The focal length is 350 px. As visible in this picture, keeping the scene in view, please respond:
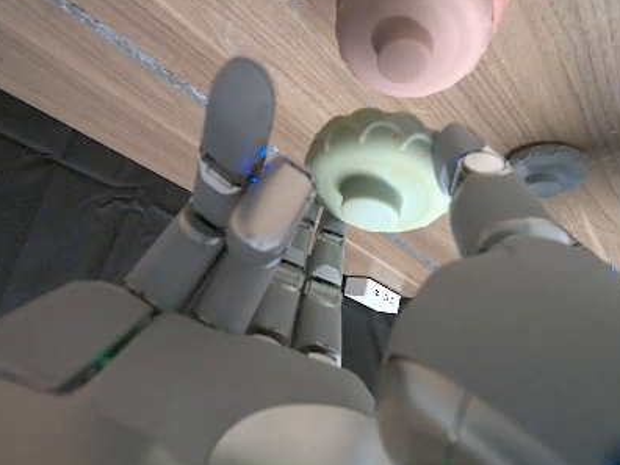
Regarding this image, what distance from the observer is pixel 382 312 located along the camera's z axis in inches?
37.11

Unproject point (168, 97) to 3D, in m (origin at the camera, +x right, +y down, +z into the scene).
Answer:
(-0.151, -0.131, 0.372)

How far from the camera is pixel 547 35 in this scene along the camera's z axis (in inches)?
8.50

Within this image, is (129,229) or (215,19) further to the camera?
(129,229)

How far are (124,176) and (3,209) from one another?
6.12 inches

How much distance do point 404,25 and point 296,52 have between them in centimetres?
12.7

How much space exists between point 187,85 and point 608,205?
420mm

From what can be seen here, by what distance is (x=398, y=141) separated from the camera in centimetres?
12.3

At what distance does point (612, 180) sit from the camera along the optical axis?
0.314m

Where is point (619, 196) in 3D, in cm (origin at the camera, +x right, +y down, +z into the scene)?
(28.0, -2.9, 33.1)

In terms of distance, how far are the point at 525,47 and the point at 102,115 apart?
45.0cm

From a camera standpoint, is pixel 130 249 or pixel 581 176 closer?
pixel 581 176

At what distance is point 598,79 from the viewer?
0.233 meters

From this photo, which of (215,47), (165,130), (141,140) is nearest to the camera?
(215,47)

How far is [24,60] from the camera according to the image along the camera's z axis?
375mm

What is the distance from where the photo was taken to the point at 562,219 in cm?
39.1

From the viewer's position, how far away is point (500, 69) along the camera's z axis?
24.3 centimetres
